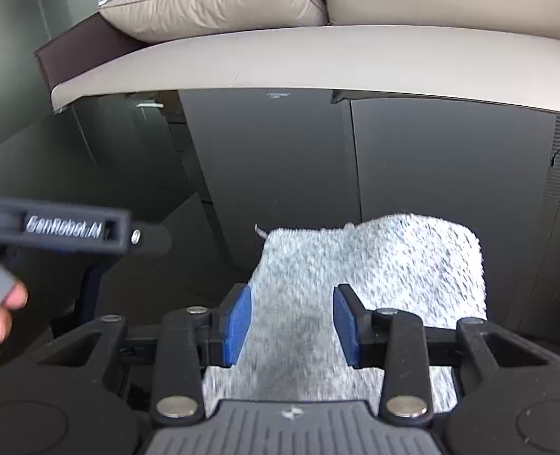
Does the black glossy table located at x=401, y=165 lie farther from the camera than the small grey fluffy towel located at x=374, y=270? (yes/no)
yes
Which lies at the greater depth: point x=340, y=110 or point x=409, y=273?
point x=340, y=110
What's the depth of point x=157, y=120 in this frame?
roughly 0.566 meters
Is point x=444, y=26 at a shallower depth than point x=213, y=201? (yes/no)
no
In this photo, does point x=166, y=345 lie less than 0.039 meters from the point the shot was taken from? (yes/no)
no
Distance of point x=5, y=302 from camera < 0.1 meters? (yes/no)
no
